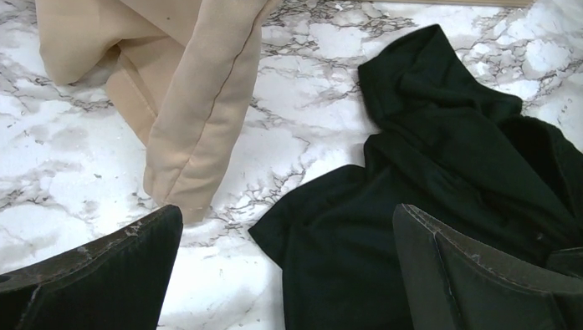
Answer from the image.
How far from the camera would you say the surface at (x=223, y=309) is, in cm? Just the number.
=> 29.7
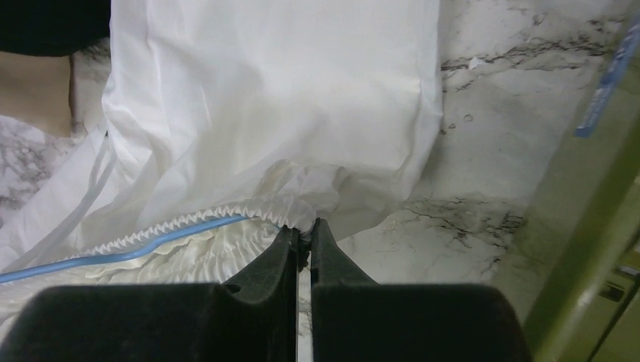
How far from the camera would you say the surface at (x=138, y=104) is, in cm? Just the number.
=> 27.1
